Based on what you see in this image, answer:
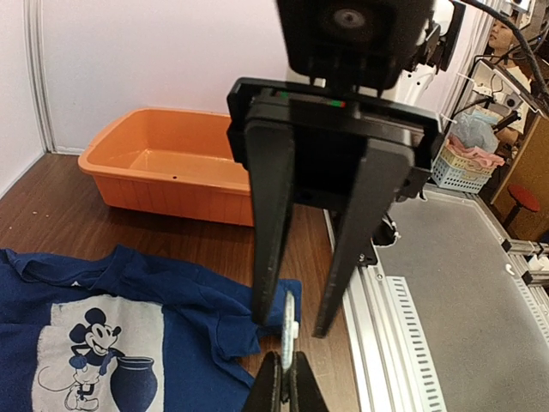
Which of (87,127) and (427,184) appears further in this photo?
(427,184)

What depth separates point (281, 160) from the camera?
0.107 meters

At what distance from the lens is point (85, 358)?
10.39 inches

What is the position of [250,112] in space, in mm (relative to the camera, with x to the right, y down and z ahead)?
(-13, -41, 113)

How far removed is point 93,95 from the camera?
21.99 inches

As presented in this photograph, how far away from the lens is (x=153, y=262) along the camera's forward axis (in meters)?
0.393

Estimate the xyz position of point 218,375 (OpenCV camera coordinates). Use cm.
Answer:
(-7.4, 18.6, 29.5)

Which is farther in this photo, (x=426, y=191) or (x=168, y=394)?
(x=426, y=191)

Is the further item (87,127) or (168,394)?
(87,127)

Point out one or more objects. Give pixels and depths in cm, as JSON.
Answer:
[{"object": "brooch", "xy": [289, 330], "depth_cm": 9.1}, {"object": "aluminium rail", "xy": [377, 326], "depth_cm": 38.8}]

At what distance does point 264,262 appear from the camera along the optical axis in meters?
0.106

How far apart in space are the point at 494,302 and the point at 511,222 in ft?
7.594

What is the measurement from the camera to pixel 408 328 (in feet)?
1.282

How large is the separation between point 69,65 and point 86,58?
0.053 metres

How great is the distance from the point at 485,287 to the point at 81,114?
1019 mm

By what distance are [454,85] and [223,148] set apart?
0.575 meters

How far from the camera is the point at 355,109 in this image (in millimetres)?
113

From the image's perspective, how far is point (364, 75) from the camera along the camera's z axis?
78 millimetres
